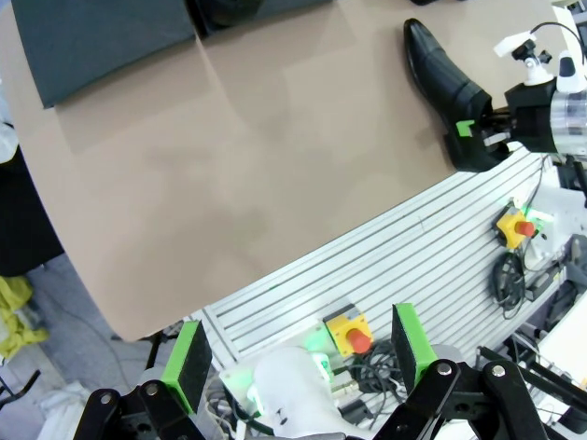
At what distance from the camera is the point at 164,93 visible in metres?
0.417

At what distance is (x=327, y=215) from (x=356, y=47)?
26.8 cm

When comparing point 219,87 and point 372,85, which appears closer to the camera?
point 219,87

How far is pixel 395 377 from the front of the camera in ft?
2.366

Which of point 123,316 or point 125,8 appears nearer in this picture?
point 125,8

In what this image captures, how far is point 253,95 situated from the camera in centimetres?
44.7

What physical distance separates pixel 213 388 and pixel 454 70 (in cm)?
75.9

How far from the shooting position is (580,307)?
77.9 centimetres

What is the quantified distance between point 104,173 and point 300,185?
0.914ft

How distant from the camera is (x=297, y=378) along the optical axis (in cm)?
56.4

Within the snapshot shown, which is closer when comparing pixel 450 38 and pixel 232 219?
pixel 232 219

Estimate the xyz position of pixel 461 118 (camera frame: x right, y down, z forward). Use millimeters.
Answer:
(251, -153, 449)

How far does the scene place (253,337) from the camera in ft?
2.127

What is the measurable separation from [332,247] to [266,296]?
0.532 ft

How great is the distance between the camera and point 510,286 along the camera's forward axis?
0.772m

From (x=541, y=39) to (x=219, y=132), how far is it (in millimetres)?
780

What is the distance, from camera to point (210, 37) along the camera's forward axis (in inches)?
16.46

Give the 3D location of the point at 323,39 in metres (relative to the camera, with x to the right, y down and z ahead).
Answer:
(0.044, -0.271, 0.458)

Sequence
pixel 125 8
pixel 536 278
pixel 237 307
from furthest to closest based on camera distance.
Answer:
pixel 536 278, pixel 237 307, pixel 125 8

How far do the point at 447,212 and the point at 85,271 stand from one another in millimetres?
723

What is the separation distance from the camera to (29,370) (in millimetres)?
1209

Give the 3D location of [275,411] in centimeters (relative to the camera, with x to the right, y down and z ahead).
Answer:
(-3.1, 32.6, 51.2)

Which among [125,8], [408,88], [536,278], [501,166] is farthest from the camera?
[536,278]
